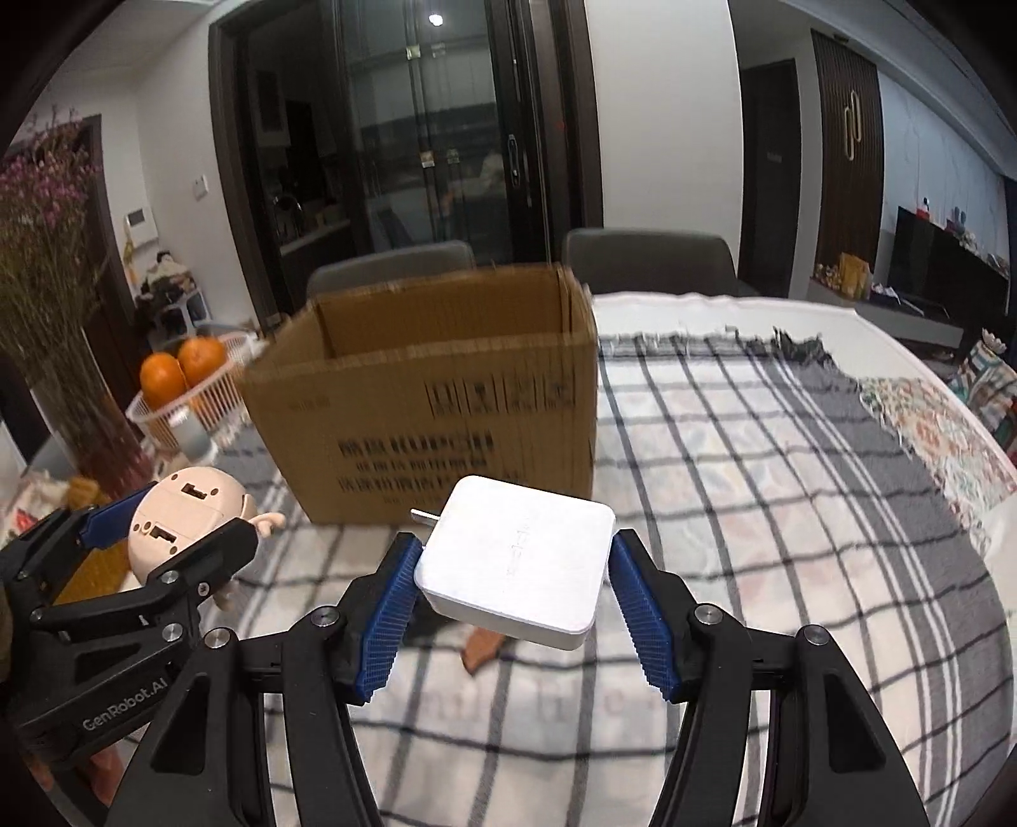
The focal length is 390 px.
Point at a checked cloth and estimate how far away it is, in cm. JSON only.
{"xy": [747, 460], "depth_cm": 31.7}
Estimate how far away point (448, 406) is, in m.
0.219
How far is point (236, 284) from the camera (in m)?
1.390
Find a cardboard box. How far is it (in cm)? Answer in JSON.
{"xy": [389, 392], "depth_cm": 21.4}
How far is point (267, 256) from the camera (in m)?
1.440
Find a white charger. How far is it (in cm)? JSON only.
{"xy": [513, 561], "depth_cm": 10.8}
